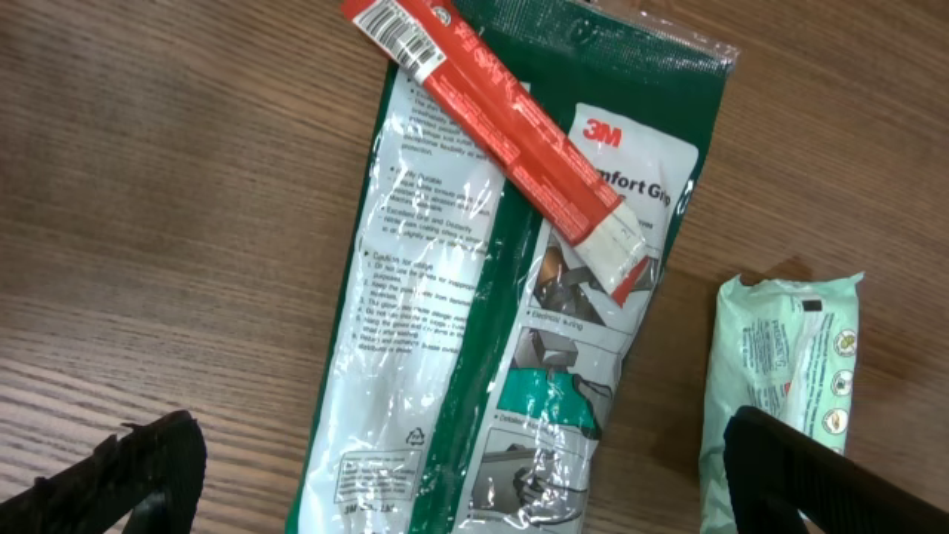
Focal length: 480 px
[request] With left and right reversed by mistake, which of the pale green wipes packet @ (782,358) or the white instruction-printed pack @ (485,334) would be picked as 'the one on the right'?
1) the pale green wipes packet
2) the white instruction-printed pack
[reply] 2)
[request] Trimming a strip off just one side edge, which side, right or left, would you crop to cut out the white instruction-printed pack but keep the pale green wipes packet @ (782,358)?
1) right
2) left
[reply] 2)
